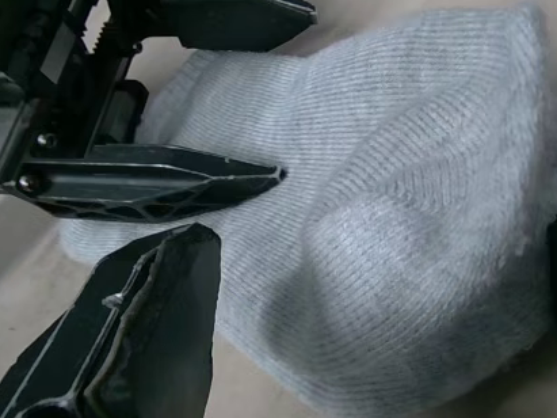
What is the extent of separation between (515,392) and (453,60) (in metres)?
0.07

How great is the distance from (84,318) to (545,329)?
0.07 meters

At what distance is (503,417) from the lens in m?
0.09

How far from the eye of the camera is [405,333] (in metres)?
0.09

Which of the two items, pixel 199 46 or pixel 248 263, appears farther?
pixel 199 46

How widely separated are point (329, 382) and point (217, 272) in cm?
2.9

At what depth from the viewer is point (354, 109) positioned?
13.0 centimetres

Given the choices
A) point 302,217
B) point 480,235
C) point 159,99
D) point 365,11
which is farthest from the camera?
point 159,99

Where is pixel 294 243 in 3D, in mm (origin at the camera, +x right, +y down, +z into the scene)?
(4, 8, 125)

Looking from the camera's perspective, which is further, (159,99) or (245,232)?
(159,99)

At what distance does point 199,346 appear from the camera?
0.295 feet

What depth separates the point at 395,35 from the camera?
0.12 metres

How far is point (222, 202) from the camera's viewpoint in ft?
0.49

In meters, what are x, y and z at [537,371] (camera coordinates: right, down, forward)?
(0.043, 0.027, 0.086)

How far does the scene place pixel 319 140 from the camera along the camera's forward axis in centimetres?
13.7

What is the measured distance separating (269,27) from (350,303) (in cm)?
11.6

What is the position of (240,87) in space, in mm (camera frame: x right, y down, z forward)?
(-12, -40, 175)

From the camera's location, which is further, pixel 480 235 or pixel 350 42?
pixel 350 42

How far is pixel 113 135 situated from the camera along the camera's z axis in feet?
0.59

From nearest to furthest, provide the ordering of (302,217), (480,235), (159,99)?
(480,235) < (302,217) < (159,99)

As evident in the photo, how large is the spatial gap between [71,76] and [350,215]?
0.10 metres

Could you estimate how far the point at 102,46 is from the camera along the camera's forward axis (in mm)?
184

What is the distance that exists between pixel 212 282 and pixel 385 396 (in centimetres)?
3.7
